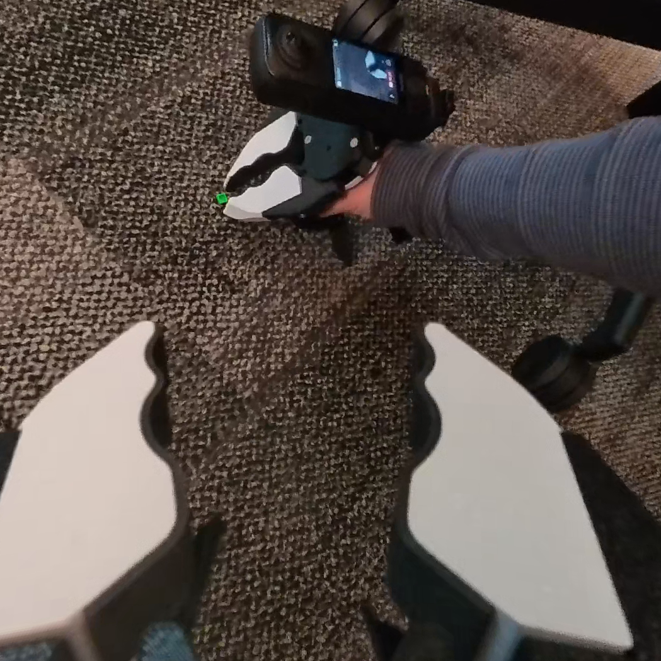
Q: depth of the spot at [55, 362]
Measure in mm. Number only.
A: 324
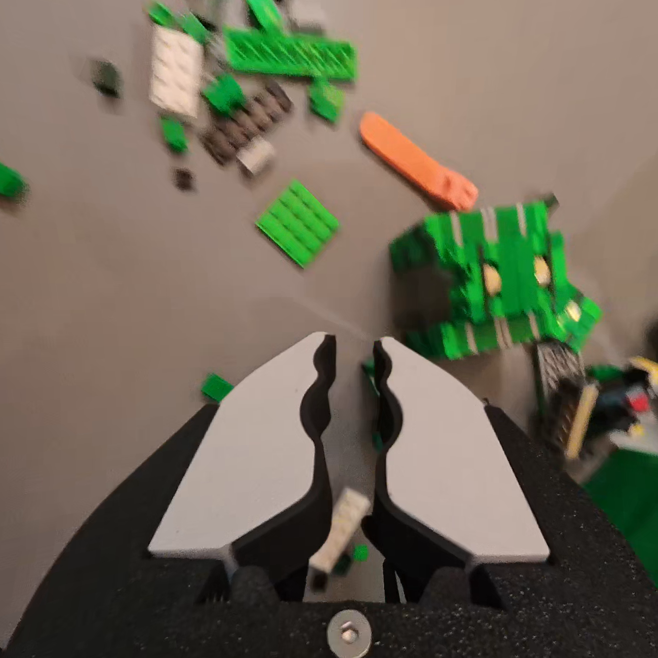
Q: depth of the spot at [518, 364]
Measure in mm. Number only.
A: 243
